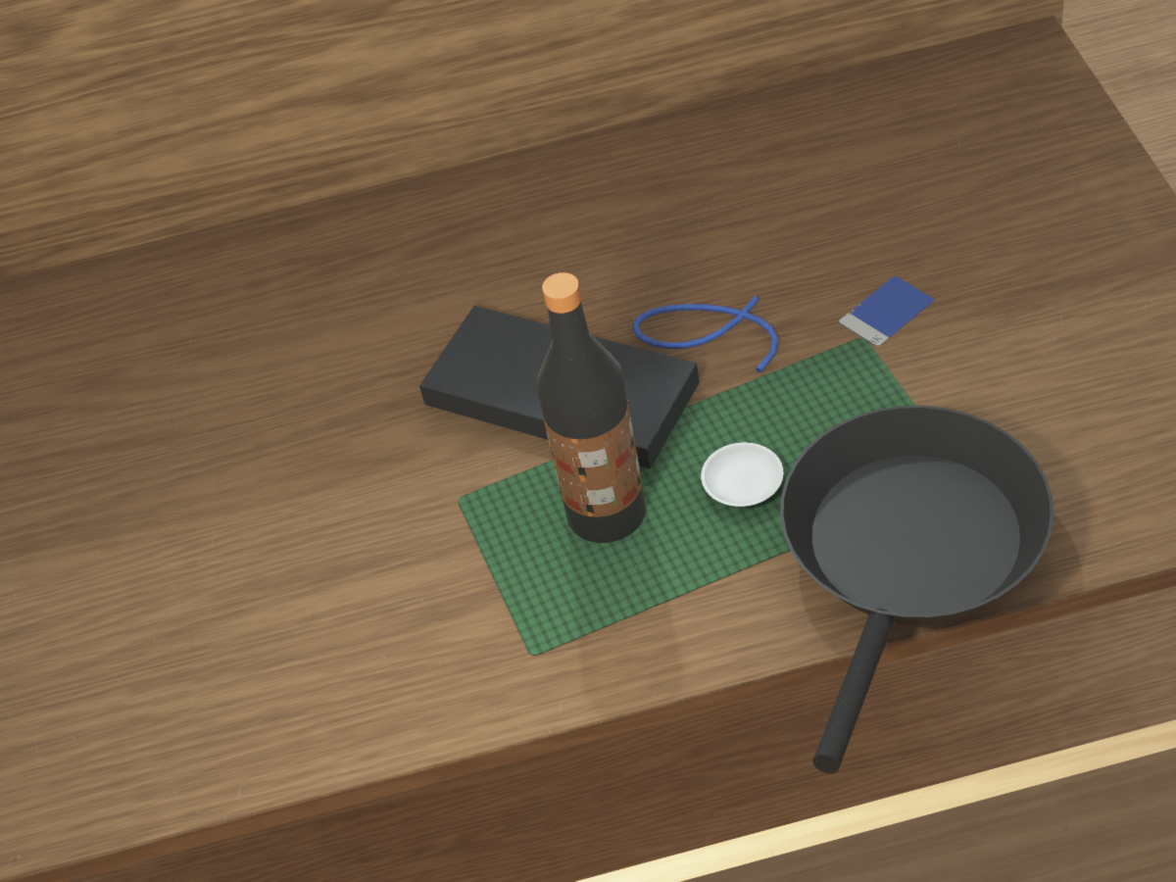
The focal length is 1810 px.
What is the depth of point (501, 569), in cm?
168.6
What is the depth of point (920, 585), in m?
1.61
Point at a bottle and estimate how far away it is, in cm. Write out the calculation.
Location: (588, 422)
Opposite edges: (543, 416), (627, 399)
Size in the image = sqrt((627 - 543)^2 + (416 - 399)^2) = 86 px
Physical size: about 7.4 cm
Depth = focal length * physical size / size in the image = 1810 * 7.4 / 86 = 155.7 cm
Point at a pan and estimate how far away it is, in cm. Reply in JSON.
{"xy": [910, 528], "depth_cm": 164.9}
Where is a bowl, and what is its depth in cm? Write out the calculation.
Location: (742, 474)
Opposite edges: (702, 474), (782, 474)
Size in the image = 782 - 702 = 80 px
Physical size: about 7.6 cm
Depth = focal length * physical size / size in the image = 1810 * 7.6 / 80 = 171.9 cm
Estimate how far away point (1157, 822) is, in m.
1.31
